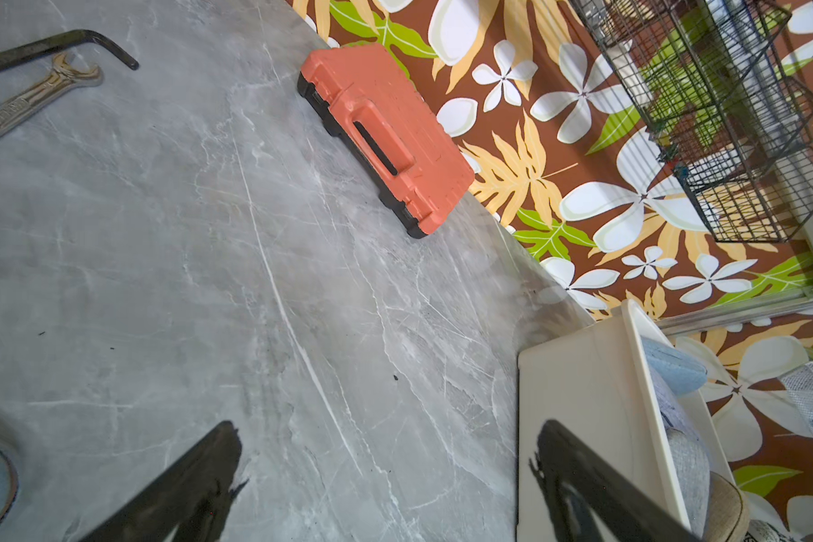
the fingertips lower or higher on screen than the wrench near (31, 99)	lower
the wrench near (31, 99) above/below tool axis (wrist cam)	9.0 centimetres up
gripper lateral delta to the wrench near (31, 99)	26.9 centimetres left
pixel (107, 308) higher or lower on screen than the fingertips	higher
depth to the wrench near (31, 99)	23.0 centimetres
